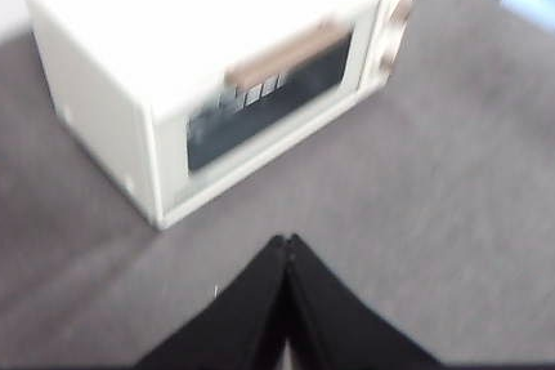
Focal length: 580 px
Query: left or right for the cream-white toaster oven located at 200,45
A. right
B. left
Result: B
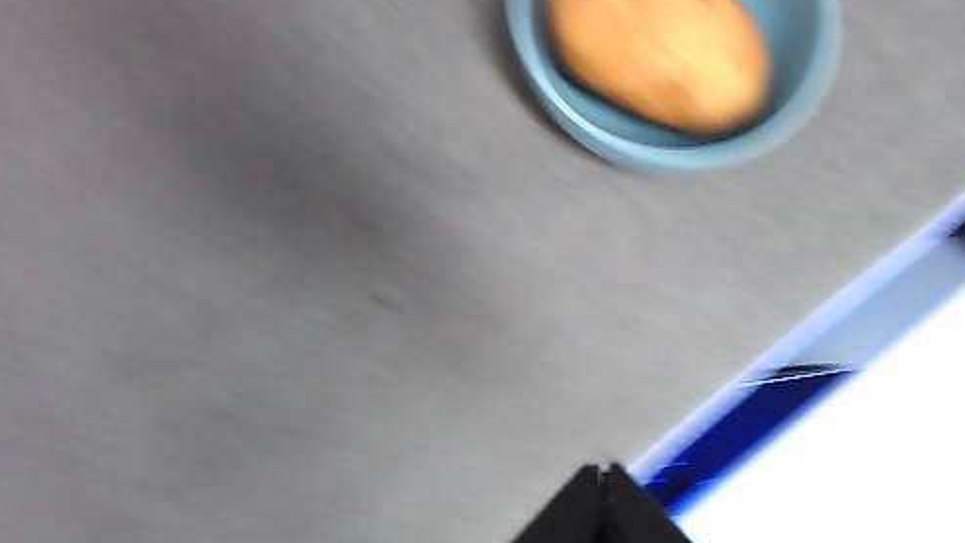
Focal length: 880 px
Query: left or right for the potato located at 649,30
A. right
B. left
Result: A
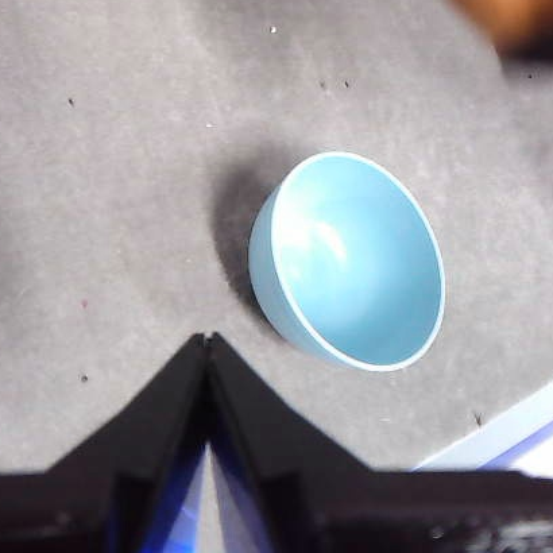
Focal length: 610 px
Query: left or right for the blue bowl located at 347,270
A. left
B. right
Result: B
